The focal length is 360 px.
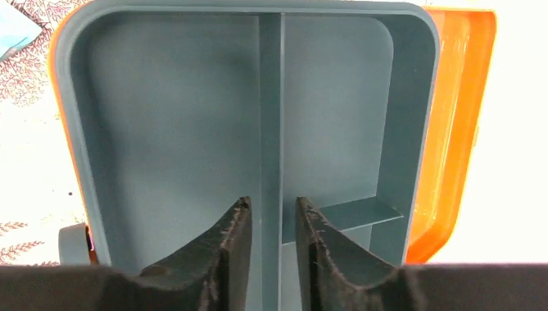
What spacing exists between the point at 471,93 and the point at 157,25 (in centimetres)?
28.3

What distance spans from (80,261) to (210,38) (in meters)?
0.102

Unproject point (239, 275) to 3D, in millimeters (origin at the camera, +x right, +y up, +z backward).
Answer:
(-11, -38, -112)

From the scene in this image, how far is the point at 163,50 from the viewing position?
141 millimetres

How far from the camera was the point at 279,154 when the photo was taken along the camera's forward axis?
0.517 ft

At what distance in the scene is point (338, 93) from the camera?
0.591 ft

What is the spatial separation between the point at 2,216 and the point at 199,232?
0.495ft

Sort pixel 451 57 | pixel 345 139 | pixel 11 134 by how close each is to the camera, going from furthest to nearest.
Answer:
pixel 451 57 → pixel 11 134 → pixel 345 139

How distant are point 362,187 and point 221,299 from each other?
14.0 centimetres

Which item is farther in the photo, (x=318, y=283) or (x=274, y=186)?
(x=274, y=186)

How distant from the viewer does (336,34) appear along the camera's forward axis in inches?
6.63

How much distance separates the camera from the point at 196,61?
148mm

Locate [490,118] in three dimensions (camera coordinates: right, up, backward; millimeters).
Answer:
(237, 40, -385)

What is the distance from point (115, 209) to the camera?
0.485ft

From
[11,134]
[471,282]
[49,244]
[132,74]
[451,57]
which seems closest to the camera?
[471,282]

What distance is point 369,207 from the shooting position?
19.8 centimetres

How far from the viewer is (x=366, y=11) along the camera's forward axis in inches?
5.59

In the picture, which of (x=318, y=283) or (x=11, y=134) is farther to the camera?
(x=11, y=134)

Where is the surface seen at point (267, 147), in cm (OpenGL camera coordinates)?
(-0.3, 0.4, -16.6)

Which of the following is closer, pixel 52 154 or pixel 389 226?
pixel 389 226

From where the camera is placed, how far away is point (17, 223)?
9.25 inches

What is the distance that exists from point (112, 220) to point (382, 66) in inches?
5.80

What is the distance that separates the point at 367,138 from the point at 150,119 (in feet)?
0.373
